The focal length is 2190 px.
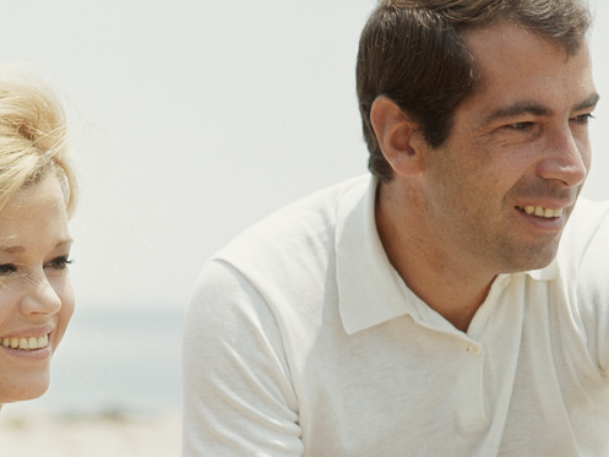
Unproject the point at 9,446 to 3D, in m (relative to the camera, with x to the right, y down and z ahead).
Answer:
(-2.49, 1.84, 18.40)

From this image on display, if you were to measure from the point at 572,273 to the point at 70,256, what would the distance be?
1500 millimetres

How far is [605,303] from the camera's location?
5.30 metres

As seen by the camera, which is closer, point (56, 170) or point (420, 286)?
point (56, 170)

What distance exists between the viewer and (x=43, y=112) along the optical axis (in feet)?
15.3

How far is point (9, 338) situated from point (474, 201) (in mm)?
1455

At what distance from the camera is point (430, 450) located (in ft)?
17.6

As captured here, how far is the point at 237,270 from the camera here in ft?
17.4

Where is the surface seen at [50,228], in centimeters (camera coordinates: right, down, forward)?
(-50, 0, 433)

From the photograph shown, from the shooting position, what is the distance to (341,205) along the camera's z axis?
5.72m

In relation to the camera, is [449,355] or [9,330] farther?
[449,355]

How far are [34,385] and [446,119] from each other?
5.01ft

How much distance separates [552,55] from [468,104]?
0.28 meters

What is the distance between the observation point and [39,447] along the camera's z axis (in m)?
17.9

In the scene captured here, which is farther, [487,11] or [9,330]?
[487,11]

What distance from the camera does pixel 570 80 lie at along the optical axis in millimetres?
5032

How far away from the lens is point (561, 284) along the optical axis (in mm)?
5436

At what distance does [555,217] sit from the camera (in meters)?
5.14

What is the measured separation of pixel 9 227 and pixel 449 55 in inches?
58.6

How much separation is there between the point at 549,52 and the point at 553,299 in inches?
28.6

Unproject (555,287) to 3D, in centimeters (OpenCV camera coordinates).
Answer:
(63, 15, 547)
